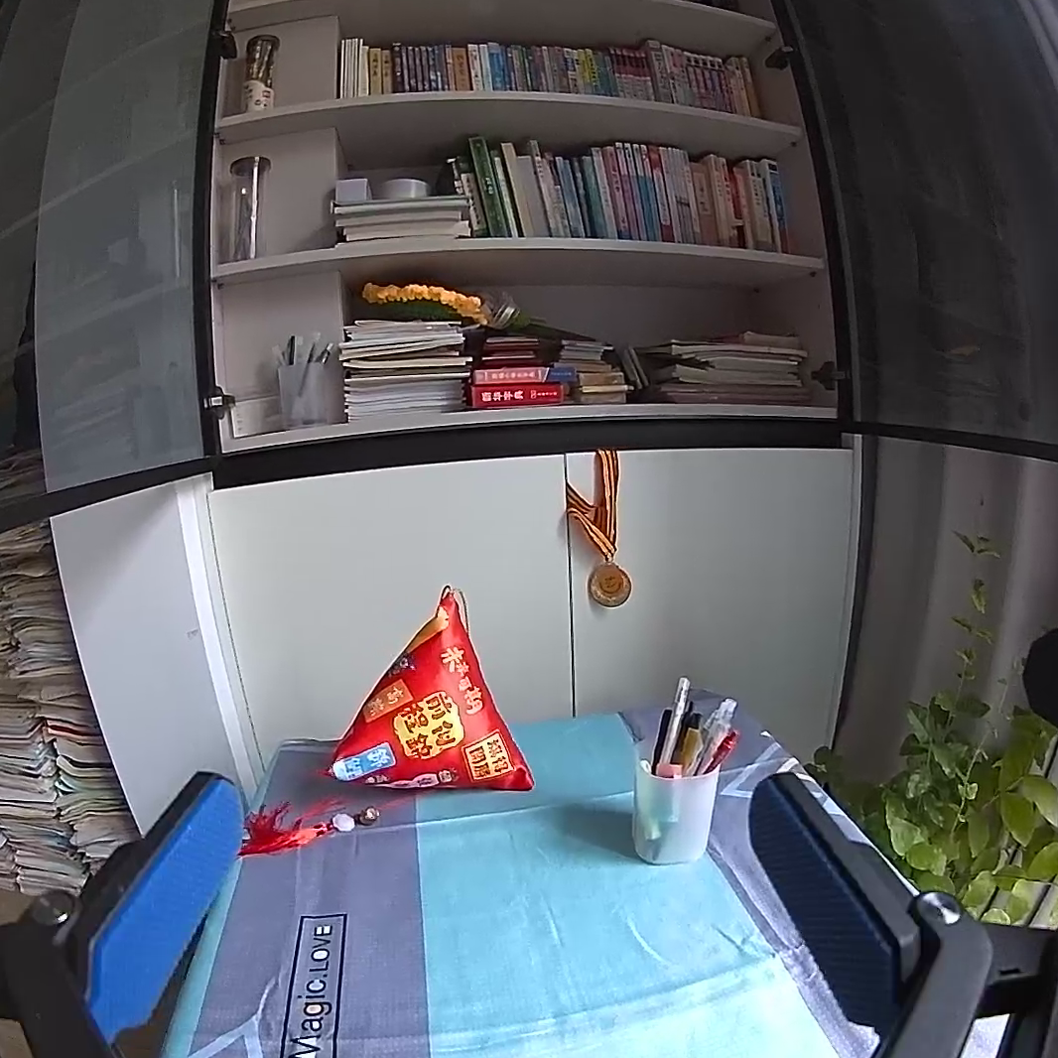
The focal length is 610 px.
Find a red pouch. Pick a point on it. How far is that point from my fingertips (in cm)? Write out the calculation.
Where the fingertips would meet: pixel (502, 762), depth ≈ 13.1 cm
Red pouch: pixel (431, 727), depth ≈ 55.8 cm
Ahead = object depth − fingertip depth = 55.8 − 13.1 = 42.7 cm
Right of the fingertips ≈ -6.7 cm
Down from the fingertips ≈ 8.2 cm
Straight-line distance = √(ahead² + right² + down²) = √(42.7² + (-6.7)² + 8.2²) = 44.0 cm
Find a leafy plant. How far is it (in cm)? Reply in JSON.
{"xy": [966, 813], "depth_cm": 58.0}
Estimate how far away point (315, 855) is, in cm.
50.7
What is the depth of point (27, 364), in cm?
70.4
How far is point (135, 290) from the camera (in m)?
0.639
